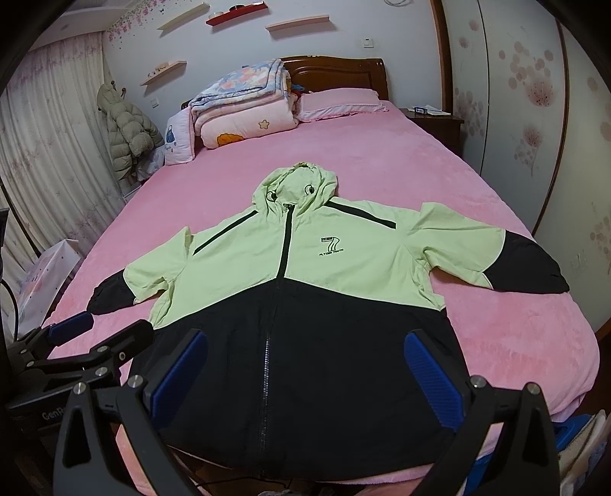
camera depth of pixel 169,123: 116.9 cm
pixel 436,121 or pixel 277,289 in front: pixel 277,289
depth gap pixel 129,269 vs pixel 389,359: 26.1 cm
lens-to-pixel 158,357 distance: 32.8 cm
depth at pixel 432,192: 54.2 cm
